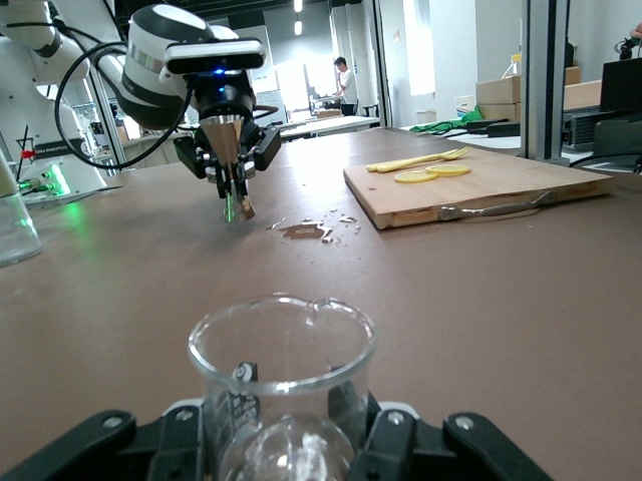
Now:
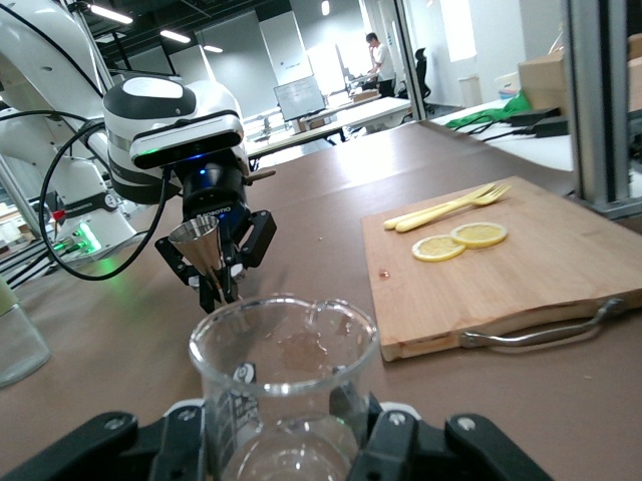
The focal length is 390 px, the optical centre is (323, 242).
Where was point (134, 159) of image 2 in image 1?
[168, 62]
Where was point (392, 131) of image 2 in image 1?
[362, 132]
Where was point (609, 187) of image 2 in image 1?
[546, 151]
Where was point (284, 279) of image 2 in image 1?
[275, 204]
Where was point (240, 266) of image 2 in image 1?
[252, 163]
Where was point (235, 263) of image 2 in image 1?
[247, 160]
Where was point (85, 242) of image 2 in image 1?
[54, 184]
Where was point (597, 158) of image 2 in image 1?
[540, 122]
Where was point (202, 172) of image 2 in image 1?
[220, 90]
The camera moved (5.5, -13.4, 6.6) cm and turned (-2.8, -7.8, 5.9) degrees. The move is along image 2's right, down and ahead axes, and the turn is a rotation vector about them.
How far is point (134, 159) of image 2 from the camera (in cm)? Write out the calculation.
Same point in image 1: (168, 62)
Lens distortion: small
With the camera's turn undone = (168, 62) rotated by (2.8, 7.8, -5.9) degrees = (206, 61)
Parallax in y = 61 - 159 = -98 px
Pixels from centre = 61 - 242 = -181 px
Depth = (focal length × move down - pixels from centre × move ahead) / parallax = (390 × (-13.4) - (-181) × 6.6) / (-98) = (-5226 - (-1194.6)) / (-98) = -4031.4 / (-98) = 41.1 cm
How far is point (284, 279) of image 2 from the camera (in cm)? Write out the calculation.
Same point in image 1: (275, 204)
Lens distortion: small
With the camera's turn undone = (275, 204) rotated by (2.8, 7.8, -5.9) degrees = (324, 187)
Parallax in y = 187 - 279 = -92 px
Pixels from centre = 187 - 242 = -55 px
Depth = (focal length × move down - pixels from centre × move ahead) / parallax = (390 × (-13.4) - (-55) × 6.6) / (-92) = (-5226 - (-363)) / (-92) = -4863 / (-92) = 52.9 cm
